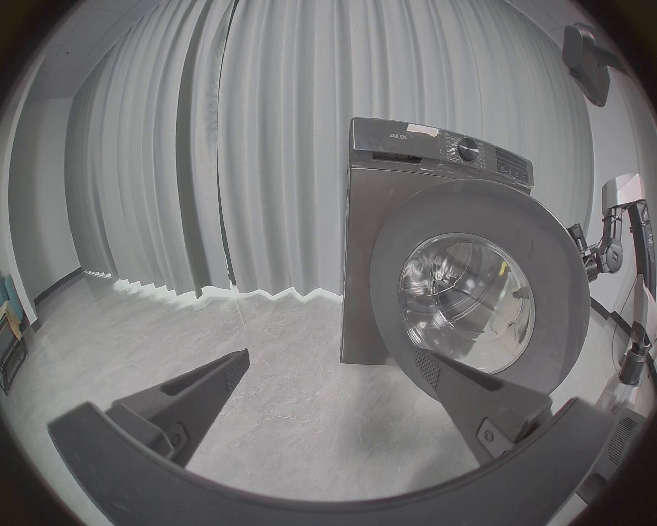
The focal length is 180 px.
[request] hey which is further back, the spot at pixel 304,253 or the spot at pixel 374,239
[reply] spot at pixel 304,253
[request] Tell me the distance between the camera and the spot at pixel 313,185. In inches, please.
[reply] 35.2
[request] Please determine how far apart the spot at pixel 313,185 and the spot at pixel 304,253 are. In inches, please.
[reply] 14.8
